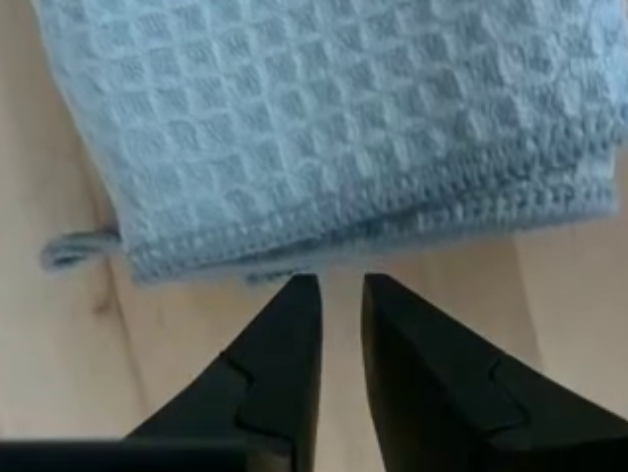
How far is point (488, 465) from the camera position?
0.059m

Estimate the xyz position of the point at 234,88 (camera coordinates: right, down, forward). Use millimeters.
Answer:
(-13, -25, 106)

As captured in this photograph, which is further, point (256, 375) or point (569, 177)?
point (569, 177)

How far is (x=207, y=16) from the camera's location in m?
0.107

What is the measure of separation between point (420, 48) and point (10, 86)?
0.098 metres

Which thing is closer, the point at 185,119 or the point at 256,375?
the point at 256,375

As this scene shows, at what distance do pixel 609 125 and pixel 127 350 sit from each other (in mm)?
111

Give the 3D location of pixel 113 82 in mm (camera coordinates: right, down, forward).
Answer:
(-34, -26, 107)

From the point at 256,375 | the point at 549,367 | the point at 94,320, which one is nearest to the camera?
the point at 256,375

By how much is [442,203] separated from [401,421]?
3.4 centimetres

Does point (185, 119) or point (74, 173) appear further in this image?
point (74, 173)

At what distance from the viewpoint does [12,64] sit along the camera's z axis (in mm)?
144

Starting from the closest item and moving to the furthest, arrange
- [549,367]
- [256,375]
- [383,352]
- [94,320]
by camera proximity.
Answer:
[256,375]
[383,352]
[549,367]
[94,320]

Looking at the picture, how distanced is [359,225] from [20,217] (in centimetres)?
9.0

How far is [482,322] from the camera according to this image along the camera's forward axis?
0.419 feet

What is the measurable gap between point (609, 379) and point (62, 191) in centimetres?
12.2

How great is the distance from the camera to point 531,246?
0.123 meters

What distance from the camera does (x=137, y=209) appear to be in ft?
0.351

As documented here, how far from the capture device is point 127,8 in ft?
0.351

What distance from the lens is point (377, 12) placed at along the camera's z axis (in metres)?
0.102

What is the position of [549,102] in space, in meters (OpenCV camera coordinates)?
(0.034, -0.020, 0.094)

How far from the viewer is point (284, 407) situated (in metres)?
0.064
